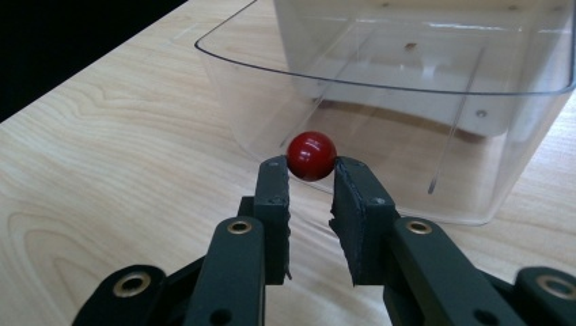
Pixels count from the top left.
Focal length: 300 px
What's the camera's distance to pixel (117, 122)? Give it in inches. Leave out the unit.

9.9

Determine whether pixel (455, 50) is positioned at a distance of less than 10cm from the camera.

no

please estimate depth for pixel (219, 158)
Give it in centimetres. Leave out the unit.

19.7

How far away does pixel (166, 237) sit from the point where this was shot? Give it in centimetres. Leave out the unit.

16.5

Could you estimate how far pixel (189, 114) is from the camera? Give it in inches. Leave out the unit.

9.3

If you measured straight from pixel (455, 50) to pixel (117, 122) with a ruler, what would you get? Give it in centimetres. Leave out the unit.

28.6

